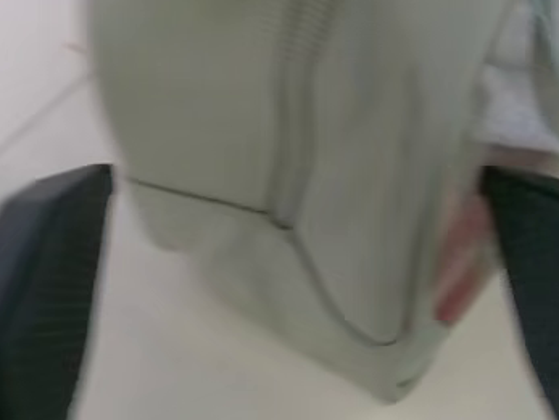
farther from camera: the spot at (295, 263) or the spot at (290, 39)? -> the spot at (295, 263)
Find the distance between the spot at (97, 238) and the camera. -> 10 cm
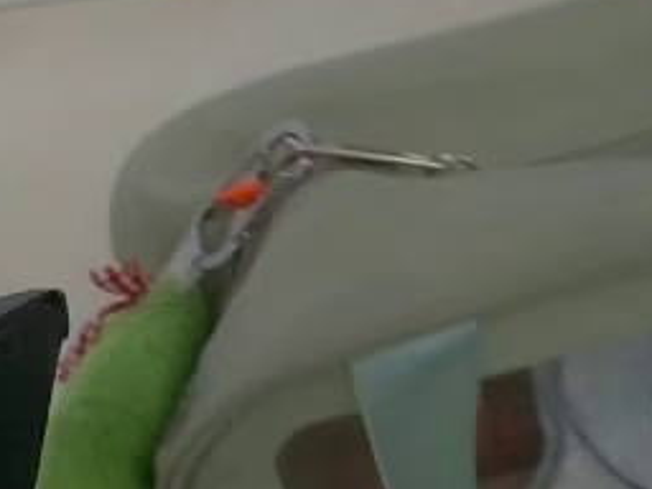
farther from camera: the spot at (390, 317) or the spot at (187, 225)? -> the spot at (187, 225)
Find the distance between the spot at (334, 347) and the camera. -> 17 cm
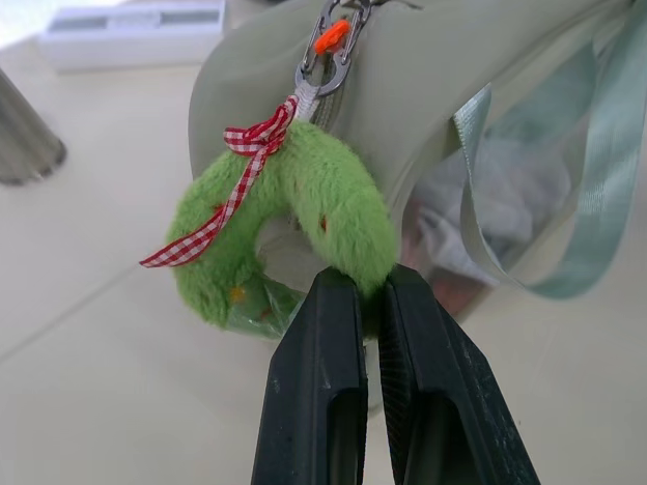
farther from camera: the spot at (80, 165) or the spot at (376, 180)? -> the spot at (80, 165)
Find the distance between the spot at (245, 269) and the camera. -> 11 cm
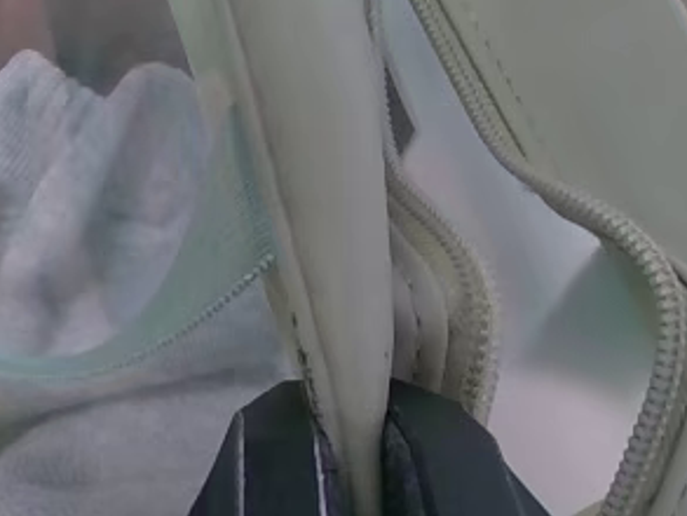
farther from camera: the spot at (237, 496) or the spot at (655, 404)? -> the spot at (655, 404)
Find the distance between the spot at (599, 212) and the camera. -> 11 cm
